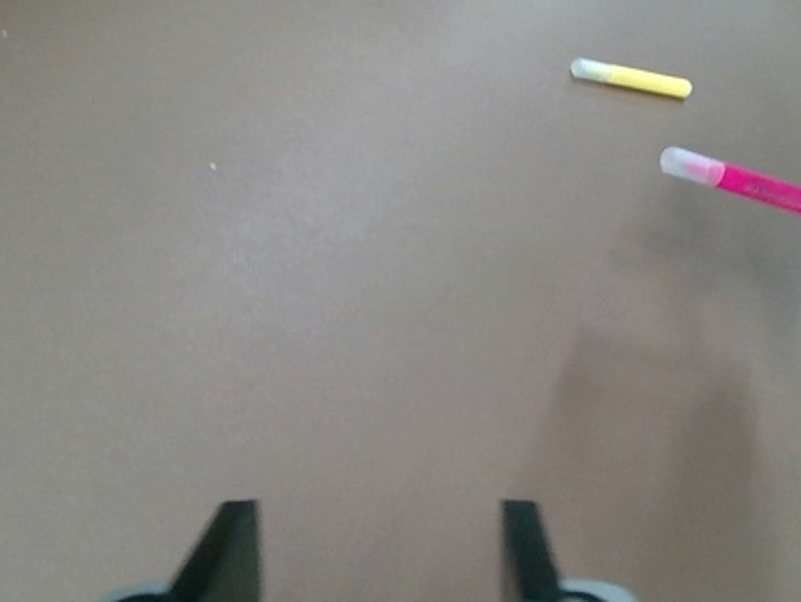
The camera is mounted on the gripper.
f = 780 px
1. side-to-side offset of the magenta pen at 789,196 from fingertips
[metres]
Probably 0.219 m to the right.
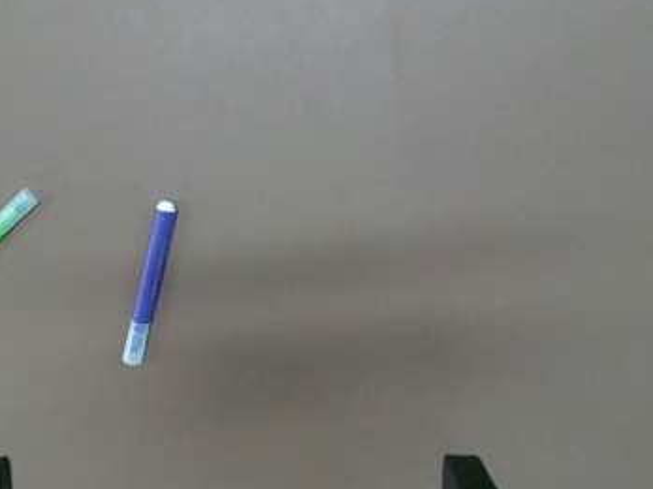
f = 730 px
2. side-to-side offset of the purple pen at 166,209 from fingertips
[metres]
Probably 0.073 m to the left.
